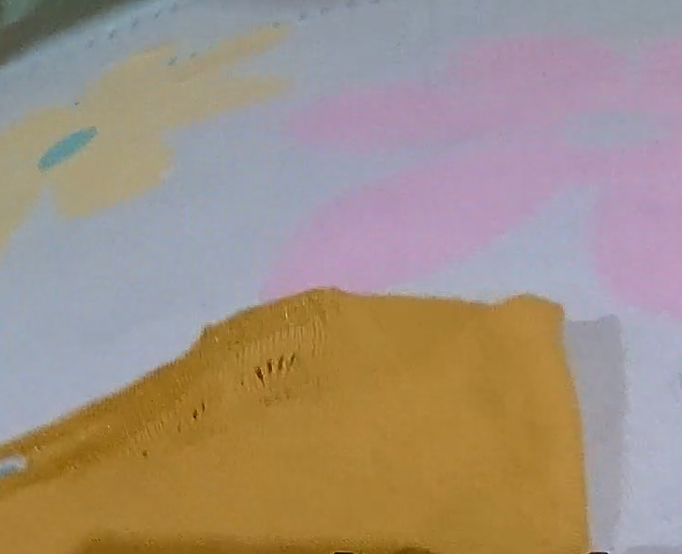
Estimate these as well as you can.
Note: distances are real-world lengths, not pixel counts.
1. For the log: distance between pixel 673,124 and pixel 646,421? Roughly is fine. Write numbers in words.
one hundred forty-six millimetres
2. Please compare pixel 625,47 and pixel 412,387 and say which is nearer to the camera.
pixel 412,387
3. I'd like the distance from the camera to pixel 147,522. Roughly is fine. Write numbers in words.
one hundred eighty-eight millimetres
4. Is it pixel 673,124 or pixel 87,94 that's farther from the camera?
pixel 87,94
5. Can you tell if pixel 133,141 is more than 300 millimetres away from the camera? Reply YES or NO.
YES
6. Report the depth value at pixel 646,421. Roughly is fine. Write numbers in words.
one hundred sixty-eight millimetres
